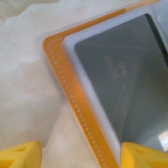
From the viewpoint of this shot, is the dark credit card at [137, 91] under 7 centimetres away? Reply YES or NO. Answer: NO
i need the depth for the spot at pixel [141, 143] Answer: 9.8 centimetres
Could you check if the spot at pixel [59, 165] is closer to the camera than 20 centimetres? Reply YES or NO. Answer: YES
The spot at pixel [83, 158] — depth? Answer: 10.0 centimetres
